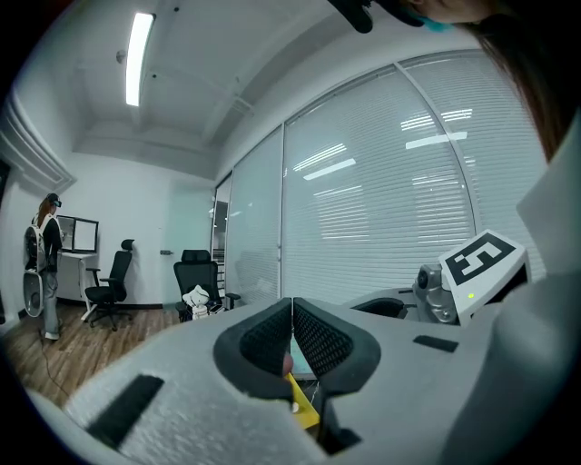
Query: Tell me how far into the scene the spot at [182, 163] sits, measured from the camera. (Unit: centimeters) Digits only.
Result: 210.0
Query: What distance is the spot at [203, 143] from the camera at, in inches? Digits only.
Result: 94.9
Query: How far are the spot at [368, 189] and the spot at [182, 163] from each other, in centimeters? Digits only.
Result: 308.9
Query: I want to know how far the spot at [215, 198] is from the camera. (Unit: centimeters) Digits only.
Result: 257.2
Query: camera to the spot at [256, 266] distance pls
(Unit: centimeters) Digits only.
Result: 120.7
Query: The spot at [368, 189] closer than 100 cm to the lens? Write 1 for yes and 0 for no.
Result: 1
